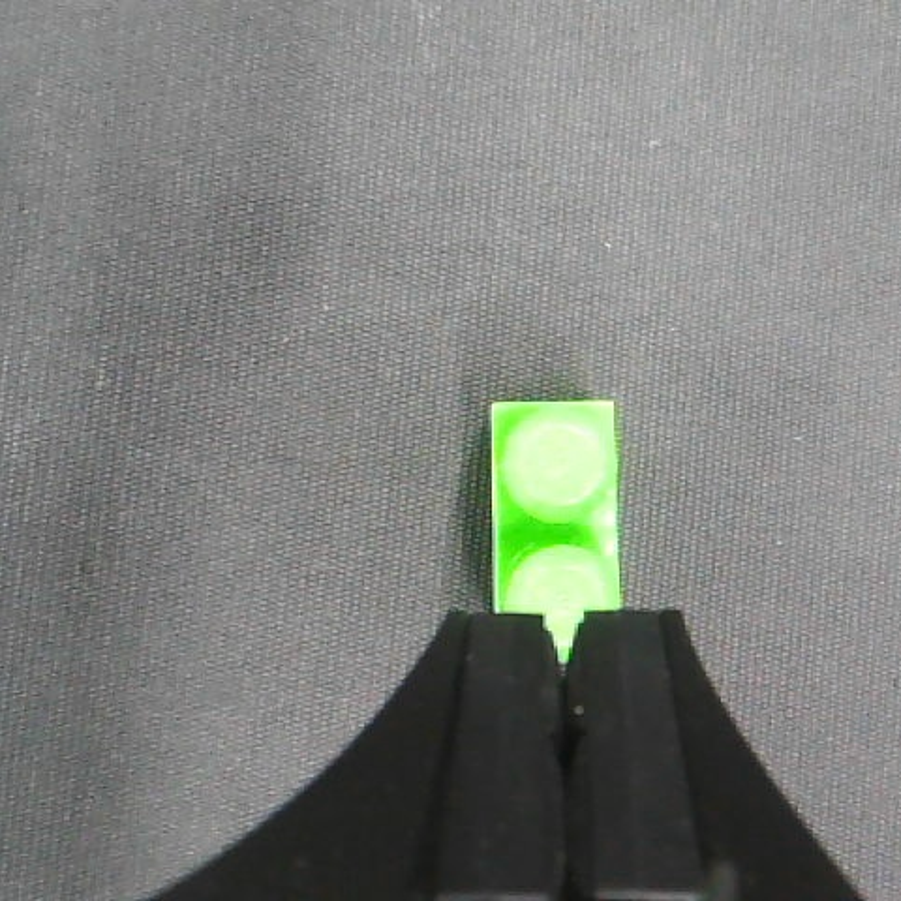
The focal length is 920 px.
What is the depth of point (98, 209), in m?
0.249
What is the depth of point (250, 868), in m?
0.068
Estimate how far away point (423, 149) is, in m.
0.254
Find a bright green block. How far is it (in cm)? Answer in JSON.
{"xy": [554, 445], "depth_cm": 20.1}
